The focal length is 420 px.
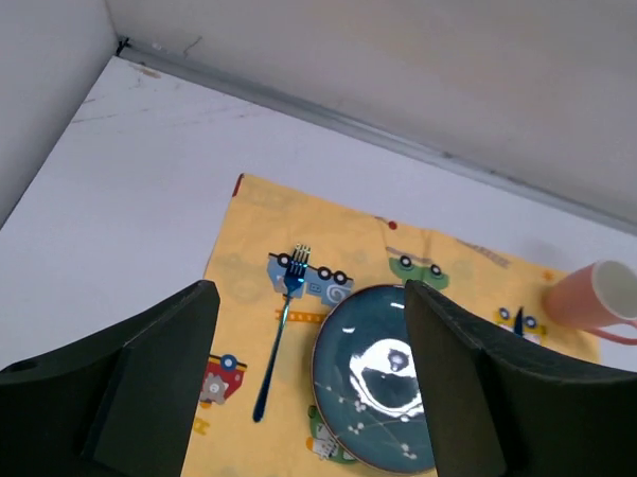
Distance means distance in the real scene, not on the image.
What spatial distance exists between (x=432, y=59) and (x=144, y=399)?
55.3 cm

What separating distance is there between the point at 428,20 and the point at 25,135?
499 millimetres

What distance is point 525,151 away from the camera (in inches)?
25.18

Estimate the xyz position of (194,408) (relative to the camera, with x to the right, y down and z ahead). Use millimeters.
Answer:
(-38, 52, 126)

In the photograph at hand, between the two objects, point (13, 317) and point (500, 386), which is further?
point (13, 317)

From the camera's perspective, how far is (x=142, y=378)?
0.297 ft

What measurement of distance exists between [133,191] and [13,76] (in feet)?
0.546

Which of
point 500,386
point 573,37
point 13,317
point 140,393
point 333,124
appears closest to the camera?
point 500,386

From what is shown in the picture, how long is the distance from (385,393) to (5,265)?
0.449m

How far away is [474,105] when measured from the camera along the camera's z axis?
0.586 m

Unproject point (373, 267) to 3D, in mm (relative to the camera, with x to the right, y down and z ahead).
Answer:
(74, 39, 554)

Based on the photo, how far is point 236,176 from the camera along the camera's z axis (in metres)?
0.564

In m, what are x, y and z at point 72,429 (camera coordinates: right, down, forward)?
(-0.039, 0.031, 0.066)

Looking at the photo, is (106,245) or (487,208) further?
(487,208)

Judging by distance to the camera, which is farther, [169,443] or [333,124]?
[333,124]

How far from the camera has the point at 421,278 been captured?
564mm

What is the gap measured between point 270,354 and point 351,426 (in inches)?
4.72

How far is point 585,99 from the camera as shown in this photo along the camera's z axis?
538 millimetres

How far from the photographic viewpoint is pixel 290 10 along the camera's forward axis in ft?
1.700

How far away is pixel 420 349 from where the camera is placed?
0.127 m

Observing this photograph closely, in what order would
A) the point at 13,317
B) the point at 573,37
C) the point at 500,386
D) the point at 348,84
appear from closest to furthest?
the point at 500,386 → the point at 13,317 → the point at 573,37 → the point at 348,84

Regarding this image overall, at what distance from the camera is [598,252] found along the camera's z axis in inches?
25.90

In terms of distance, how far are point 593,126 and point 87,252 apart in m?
0.682
